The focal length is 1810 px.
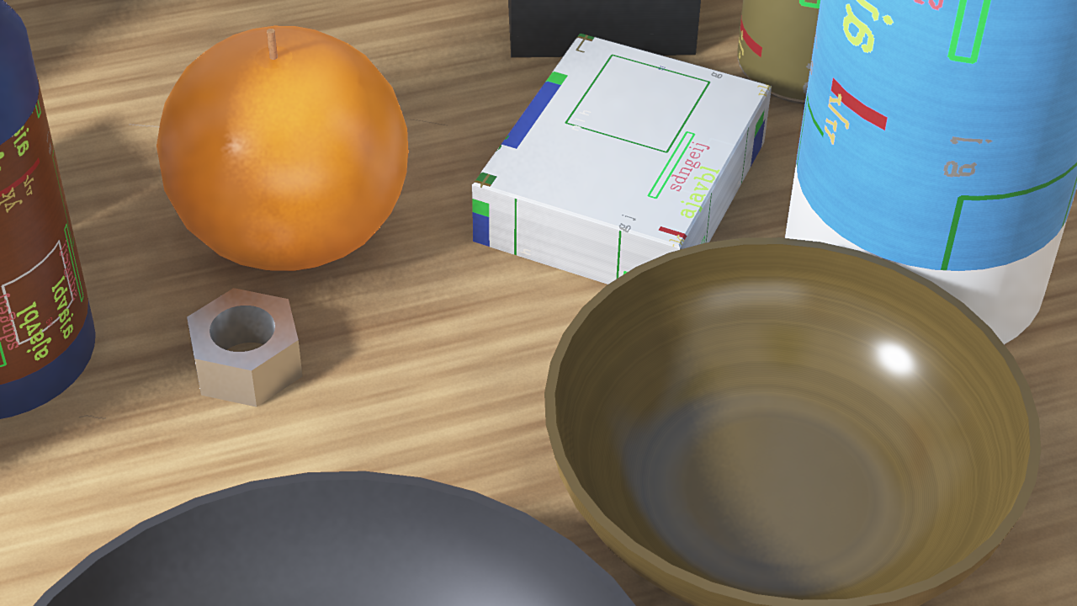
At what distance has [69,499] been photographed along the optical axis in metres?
0.54

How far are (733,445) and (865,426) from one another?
4.2cm

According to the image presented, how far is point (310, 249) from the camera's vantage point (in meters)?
0.57

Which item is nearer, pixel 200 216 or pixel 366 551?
pixel 366 551

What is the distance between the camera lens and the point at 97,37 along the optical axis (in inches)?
27.40

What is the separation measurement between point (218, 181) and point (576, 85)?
142 mm

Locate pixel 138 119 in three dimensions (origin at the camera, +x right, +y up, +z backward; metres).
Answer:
(-0.146, 0.067, -0.662)

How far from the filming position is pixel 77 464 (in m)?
0.55

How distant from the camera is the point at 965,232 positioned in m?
0.54

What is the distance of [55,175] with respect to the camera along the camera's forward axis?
1.736 ft

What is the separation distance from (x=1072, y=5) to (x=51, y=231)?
0.30 metres

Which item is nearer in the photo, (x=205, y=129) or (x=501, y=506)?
(x=501, y=506)

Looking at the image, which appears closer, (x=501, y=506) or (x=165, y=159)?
(x=501, y=506)

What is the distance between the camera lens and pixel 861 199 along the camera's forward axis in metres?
0.55

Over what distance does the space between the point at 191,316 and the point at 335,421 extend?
5.7 centimetres

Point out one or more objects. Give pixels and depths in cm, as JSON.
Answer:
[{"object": "box", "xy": [619, 161], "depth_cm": 60.7}, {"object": "bowl", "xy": [790, 427], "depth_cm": 55.5}]

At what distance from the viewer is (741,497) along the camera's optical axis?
53.6cm

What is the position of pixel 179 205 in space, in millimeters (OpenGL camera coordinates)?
(-114, 31, -576)
